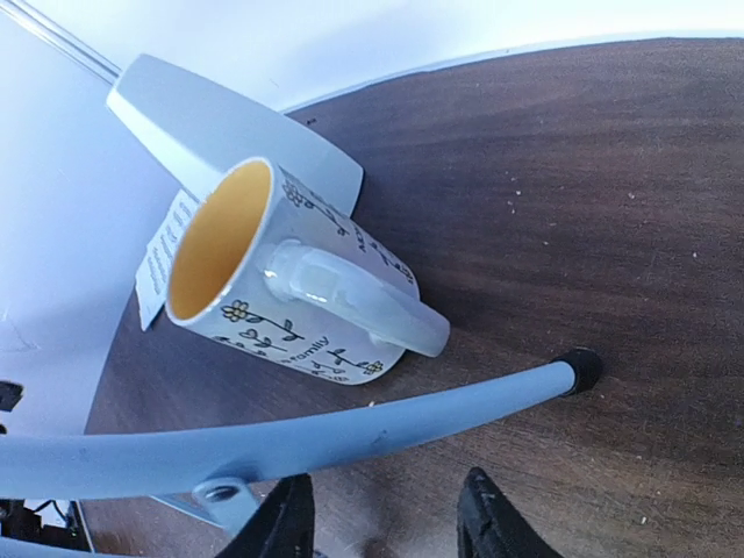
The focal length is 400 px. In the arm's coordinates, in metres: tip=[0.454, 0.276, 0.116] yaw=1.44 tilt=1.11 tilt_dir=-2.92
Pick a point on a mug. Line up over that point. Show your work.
Mug: at (280, 279)
Spot straight below the gripper: (508, 488)
Error right in the image ~ -0.036 m
Error up in the image ~ 0.073 m
Image right, in the arm's axes = (cos(yaw), sin(yaw)) = (cos(1.44), sin(1.44)) = (0.130, 0.991)
Image up, in the arm's axes = (-sin(yaw), cos(yaw)) = (-0.991, 0.130)
Move = error right * image right + error up * image up = -0.036 * (0.130, 0.991) + 0.073 * (-0.991, 0.130) = (-0.077, -0.026) m
New position = tip + move = (0.454, 0.276) + (-0.077, -0.026) = (0.377, 0.250) m
Distance to move = sqrt((-0.077)**2 + (-0.026)**2) = 0.081 m
Lined up before moving (within 0.02 m)? 0.081 >= 0.02, so no
